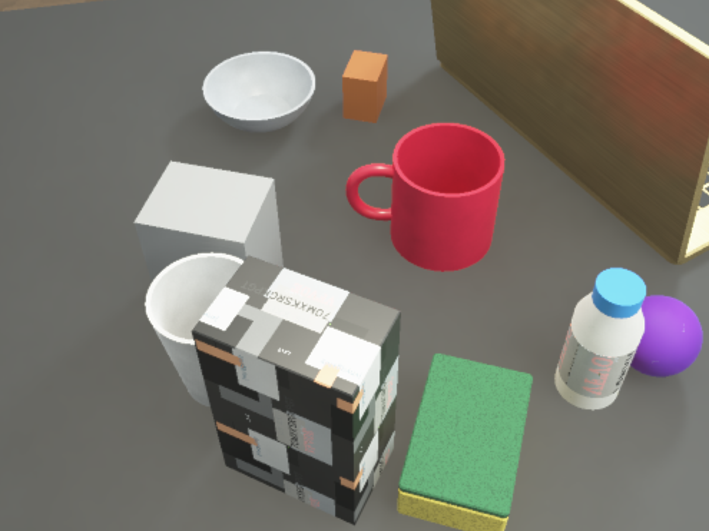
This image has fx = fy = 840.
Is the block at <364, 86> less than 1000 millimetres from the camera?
yep
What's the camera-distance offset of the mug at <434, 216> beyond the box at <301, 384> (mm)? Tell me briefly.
Just about 193 millimetres.
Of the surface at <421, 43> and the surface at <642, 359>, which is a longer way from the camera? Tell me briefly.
Farther: the surface at <421, 43>
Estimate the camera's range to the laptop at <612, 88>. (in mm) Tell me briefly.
Somewhere near 611 millimetres.
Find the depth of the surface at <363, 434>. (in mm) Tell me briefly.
Roughly 465 millimetres from the viewpoint.
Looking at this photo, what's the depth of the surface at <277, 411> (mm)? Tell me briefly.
465 millimetres.
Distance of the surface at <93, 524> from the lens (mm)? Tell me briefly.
Depth: 531 millimetres.
